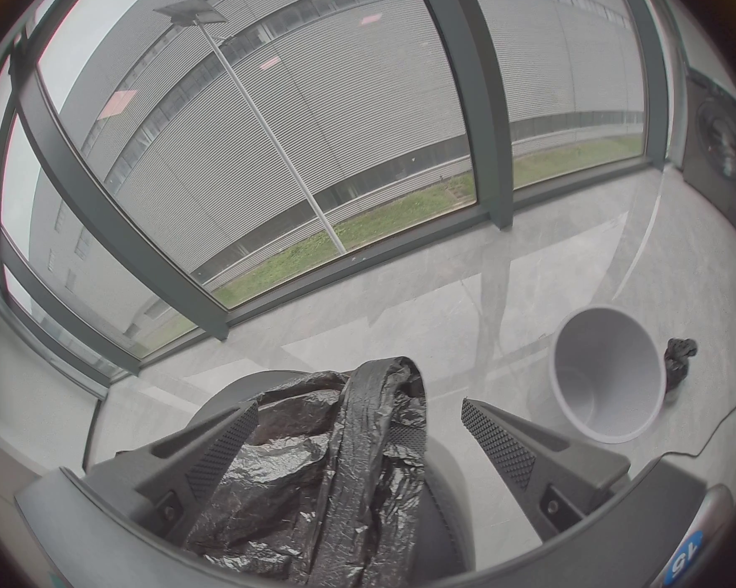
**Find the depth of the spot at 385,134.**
62.6 centimetres

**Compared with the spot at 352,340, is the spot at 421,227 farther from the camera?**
yes

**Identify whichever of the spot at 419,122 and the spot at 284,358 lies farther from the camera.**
the spot at 284,358

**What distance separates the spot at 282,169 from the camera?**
65.1 centimetres

